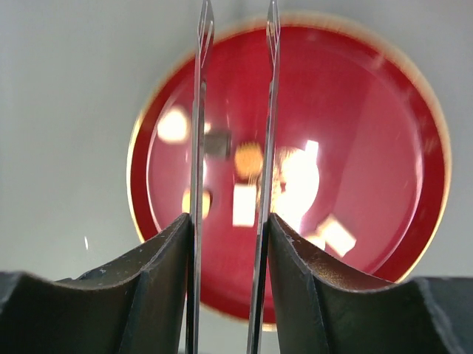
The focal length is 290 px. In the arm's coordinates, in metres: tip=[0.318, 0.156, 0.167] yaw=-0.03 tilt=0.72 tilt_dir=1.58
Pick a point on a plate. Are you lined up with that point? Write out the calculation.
Plate: pixel (363, 161)
Spot straight below the gripper: (236, 177)
Offset right in the image ~ 0.128 m
Offset up in the image ~ 0.017 m
Image right, in the arm's axes = (cos(yaw), sin(yaw)) = (cos(-0.03), sin(-0.03)) = (1.000, -0.030)
Image up, in the arm's axes = (-sin(yaw), cos(yaw)) = (0.030, 1.000)
Move = offset right * image right + offset up * image up = 0.128 * (1.000, -0.030) + 0.017 * (0.030, 1.000) = (0.129, 0.013) m
Target = tip + move = (0.318, 0.156) + (0.129, 0.013) = (0.447, 0.169) m
Distance to move = sqrt(0.129**2 + 0.013**2) = 0.130 m
Lined up (within 0.02 m)? 0.130 >= 0.02, so no
